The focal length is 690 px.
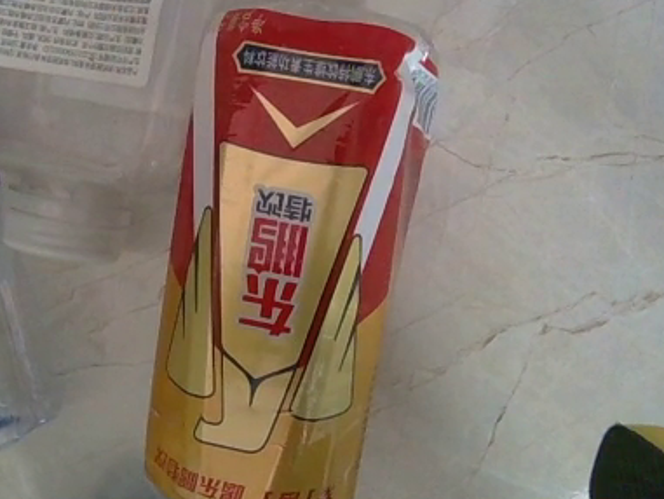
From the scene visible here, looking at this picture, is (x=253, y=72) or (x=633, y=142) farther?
(x=633, y=142)

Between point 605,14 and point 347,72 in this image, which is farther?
point 605,14

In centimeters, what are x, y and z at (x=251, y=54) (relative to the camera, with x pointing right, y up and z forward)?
(-2.1, 5.0, 17.3)

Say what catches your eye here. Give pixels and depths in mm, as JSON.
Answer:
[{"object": "red-and-gold bottle", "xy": [277, 309], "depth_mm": 177}]

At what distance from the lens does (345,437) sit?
19.0 centimetres

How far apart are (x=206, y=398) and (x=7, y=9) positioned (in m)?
0.131

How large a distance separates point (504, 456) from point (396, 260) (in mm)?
86

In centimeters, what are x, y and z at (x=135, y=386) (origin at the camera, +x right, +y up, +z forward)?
(-7.3, -5.1, 25.0)

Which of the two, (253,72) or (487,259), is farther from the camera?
(487,259)

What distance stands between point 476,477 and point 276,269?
0.114 m

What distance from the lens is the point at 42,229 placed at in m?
0.205

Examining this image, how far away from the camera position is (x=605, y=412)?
0.236 m

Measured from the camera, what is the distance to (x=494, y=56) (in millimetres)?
232

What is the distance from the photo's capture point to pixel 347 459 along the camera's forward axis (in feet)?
0.634

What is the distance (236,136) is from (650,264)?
0.141 m

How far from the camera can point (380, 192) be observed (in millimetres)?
178

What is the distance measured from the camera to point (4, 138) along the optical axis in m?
0.201

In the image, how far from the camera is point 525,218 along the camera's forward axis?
0.234 meters
